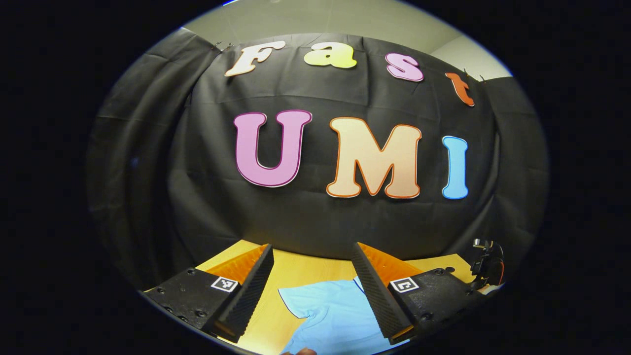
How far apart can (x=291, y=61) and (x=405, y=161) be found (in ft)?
2.315

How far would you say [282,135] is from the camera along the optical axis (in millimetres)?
531

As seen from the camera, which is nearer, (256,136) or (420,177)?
(420,177)

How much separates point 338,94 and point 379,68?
0.952 feet

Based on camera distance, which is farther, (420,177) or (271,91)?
(271,91)

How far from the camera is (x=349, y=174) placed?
0.498 meters

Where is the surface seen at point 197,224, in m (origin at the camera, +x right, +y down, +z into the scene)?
(-0.569, 0.243, 0.576)

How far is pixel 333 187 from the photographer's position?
50.7 centimetres

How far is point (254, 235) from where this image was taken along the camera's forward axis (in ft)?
1.951

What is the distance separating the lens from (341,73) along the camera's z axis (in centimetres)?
52.1

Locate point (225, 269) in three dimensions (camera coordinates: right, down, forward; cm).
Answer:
(-6.3, 7.2, 8.0)

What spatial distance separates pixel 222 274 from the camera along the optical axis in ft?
0.237

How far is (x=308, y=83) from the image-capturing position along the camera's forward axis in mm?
532

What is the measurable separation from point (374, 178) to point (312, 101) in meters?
0.392

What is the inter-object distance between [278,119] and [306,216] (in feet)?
1.305

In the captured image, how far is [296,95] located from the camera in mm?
533

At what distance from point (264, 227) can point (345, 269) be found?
0.359 metres

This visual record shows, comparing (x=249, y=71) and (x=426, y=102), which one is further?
(x=249, y=71)

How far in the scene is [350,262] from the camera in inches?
20.70

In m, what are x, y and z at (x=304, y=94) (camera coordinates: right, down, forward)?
(-0.043, -0.377, 0.531)

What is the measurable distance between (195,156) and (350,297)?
850 mm
